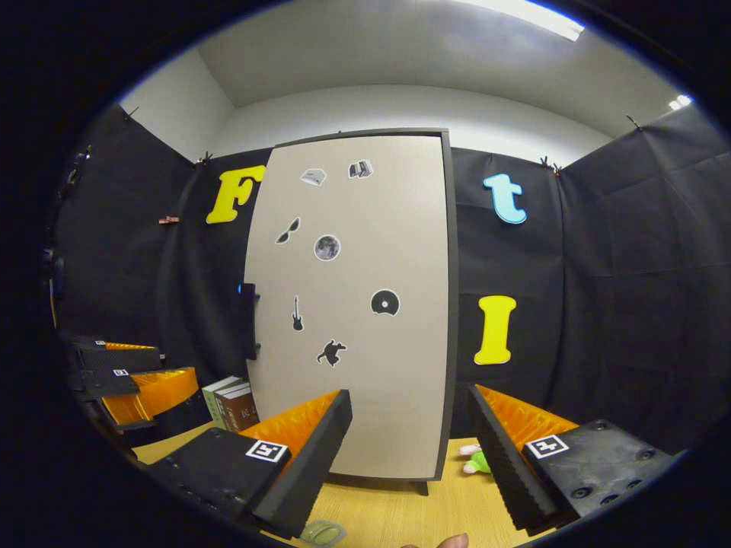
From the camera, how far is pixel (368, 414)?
It's roughly 14.0 in from the lens.
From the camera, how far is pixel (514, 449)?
It's roughly 2.2 in from the lens.
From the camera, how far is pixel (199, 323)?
It's roughly 34.9 in from the lens.
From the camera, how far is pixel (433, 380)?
It's roughly 13.5 in from the lens.
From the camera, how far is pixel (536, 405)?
It's roughly 30.8 in from the lens.
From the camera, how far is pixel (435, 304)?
It's roughly 14.2 in from the lens.
